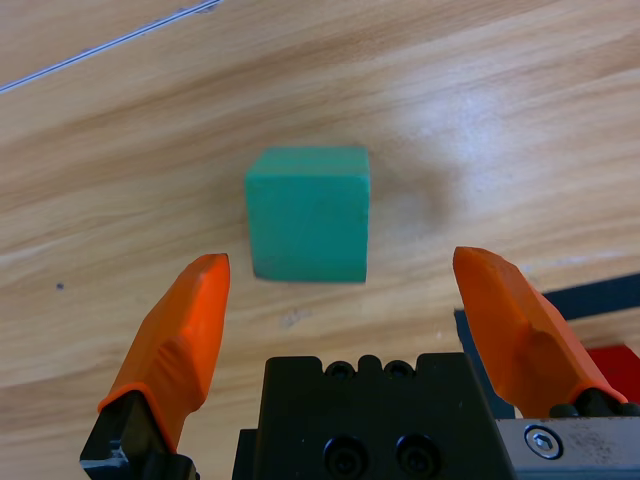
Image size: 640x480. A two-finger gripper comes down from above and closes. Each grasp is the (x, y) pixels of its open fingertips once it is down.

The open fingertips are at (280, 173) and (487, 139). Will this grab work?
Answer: No

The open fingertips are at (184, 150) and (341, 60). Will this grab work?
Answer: No

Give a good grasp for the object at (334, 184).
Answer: [[240, 199], [395, 201]]

